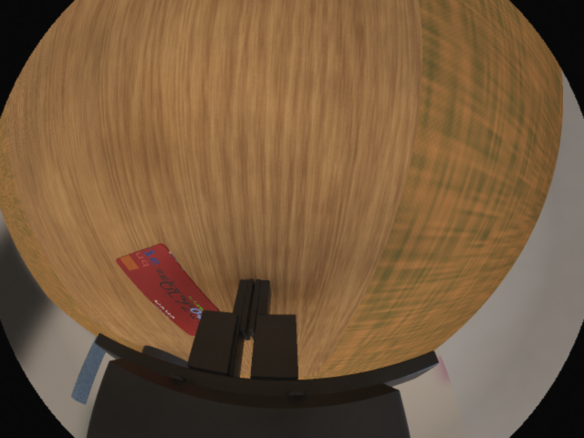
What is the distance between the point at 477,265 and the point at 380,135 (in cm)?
12.7

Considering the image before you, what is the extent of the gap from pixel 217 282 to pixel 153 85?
8.9cm

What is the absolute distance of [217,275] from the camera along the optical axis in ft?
0.27

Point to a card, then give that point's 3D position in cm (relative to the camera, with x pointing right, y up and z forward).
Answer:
[167, 286], at (-7.1, -3.8, 8.9)

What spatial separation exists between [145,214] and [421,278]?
0.472ft

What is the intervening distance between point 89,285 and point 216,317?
178 millimetres

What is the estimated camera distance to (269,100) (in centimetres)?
4.8

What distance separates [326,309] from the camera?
0.10 m

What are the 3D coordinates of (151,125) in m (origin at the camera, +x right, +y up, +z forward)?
(-0.049, 0.033, 0.049)

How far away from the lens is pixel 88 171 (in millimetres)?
54

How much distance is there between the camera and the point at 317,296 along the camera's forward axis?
91mm

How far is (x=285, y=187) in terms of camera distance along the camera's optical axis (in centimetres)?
6.2

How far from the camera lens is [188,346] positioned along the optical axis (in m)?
0.14

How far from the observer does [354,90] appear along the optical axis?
0.05 meters

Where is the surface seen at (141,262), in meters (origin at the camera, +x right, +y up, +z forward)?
(-0.082, -0.024, 0.080)
